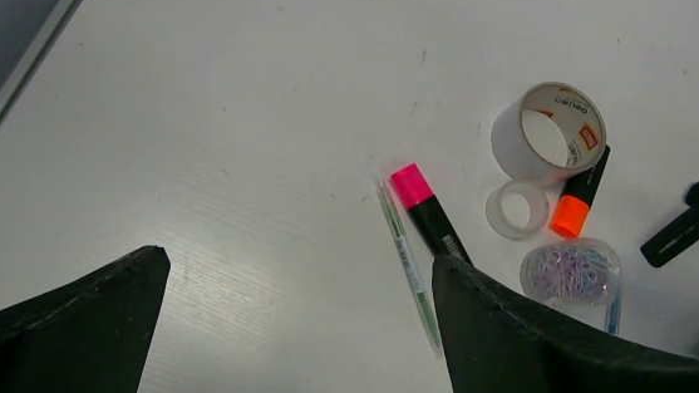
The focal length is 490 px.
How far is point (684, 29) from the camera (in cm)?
53.4
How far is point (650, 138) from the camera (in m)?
0.487
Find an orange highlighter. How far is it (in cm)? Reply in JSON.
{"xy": [580, 190], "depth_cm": 44.0}
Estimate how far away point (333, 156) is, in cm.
42.0
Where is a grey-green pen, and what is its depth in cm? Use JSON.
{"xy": [387, 202], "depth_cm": 41.5}
